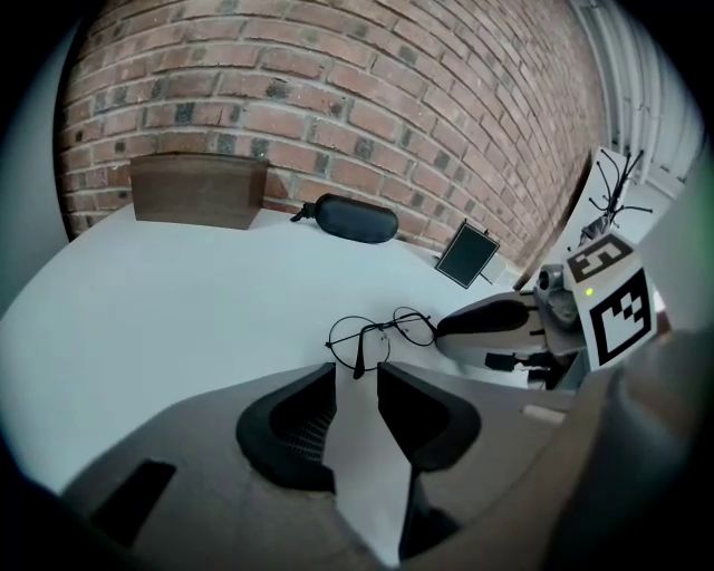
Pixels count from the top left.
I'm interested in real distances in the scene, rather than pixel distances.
distance from the spot at (259, 156) to the spot at (317, 341) is roughly 336 mm
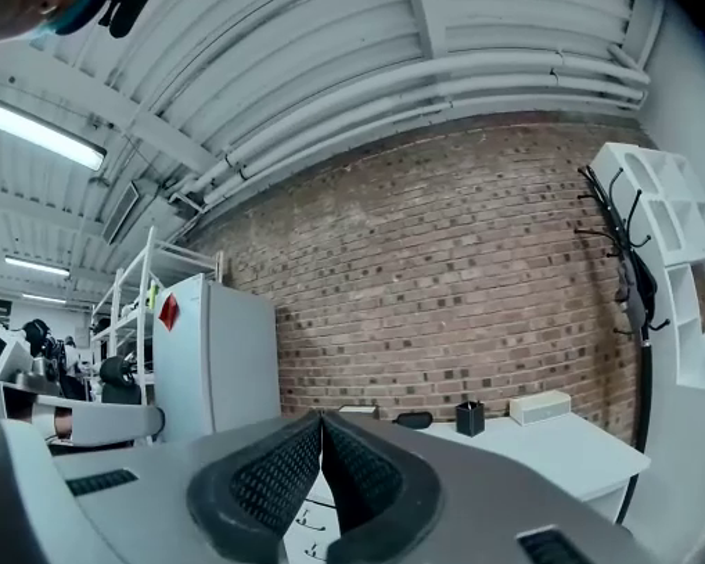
distance from the spot at (413, 252) to the spot at (438, 169) is roughly 572 mm
